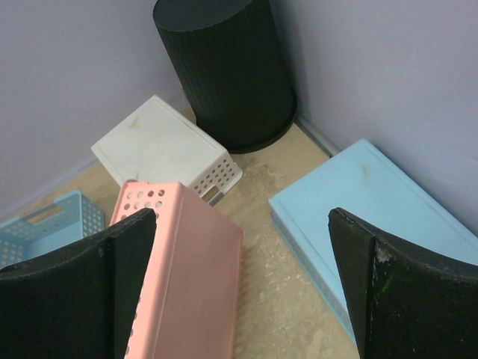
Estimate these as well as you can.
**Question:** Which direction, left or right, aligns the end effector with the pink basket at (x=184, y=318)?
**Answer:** left

